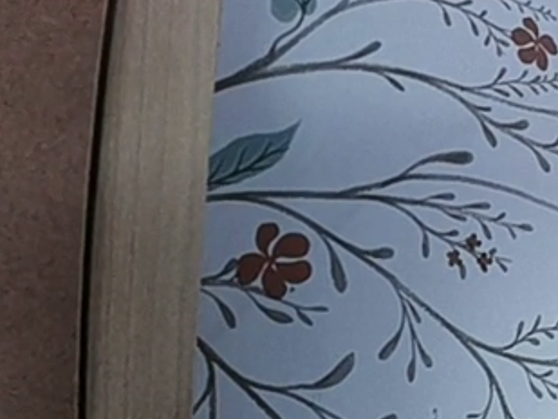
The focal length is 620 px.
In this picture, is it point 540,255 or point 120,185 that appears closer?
point 120,185

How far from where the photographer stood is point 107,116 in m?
0.105

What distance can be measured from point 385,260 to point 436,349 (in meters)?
0.025

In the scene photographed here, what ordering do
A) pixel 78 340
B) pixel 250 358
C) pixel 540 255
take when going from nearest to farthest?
1. pixel 78 340
2. pixel 250 358
3. pixel 540 255

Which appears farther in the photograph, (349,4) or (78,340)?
(349,4)

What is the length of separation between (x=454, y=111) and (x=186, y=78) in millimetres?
67

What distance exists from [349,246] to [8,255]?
71mm

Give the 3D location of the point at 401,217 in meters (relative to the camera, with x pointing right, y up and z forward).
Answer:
(0.028, -0.002, 0.137)

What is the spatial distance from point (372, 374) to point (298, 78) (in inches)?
2.65

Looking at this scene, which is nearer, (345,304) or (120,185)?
(120,185)

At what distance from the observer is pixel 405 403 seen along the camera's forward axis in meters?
0.135

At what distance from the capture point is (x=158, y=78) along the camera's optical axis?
107 millimetres

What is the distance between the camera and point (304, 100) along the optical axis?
132mm

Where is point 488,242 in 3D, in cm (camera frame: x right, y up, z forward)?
(5.1, -0.8, 14.3)

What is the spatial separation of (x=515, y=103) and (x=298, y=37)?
0.192 ft

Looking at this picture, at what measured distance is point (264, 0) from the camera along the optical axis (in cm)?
13.0

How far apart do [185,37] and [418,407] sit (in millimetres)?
96

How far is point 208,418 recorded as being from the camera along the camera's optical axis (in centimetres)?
12.3

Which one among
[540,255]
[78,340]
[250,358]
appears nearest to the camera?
[78,340]

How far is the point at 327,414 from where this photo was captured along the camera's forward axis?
0.130 m

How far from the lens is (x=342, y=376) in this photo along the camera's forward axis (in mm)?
131

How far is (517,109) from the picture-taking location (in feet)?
0.484

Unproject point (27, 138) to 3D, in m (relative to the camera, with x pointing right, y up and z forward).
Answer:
(-0.043, 0.013, 0.100)
